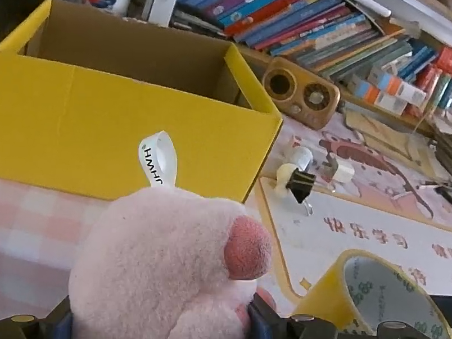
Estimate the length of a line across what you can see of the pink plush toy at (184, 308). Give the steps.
Physical size ≈ 5.2 cm
Opposite edges: (69, 299), (247, 314)
Apparent size = sqrt((247 - 69)^2 + (314 - 299)^2) = 179 px
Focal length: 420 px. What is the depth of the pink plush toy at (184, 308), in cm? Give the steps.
Distance from the camera = focal length * physical size / apparent size = 420 * 5.2 / 179 = 12.2 cm
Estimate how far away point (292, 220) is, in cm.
43.9
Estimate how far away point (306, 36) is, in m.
0.832
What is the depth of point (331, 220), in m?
0.464
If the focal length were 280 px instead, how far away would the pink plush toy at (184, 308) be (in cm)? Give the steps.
Distance from the camera = focal length * physical size / apparent size = 280 * 5.2 / 179 = 8.1 cm
